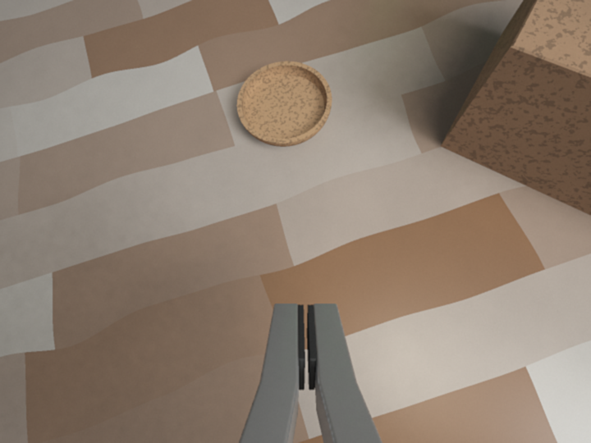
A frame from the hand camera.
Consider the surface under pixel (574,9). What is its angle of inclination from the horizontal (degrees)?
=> 0
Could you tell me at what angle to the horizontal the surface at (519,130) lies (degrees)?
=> 90
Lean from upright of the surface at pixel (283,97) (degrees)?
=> 90
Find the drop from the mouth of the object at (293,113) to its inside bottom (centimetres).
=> 0.9
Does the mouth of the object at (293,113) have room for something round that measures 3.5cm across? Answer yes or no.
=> yes
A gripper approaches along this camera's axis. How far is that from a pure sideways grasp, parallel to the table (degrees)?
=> 73
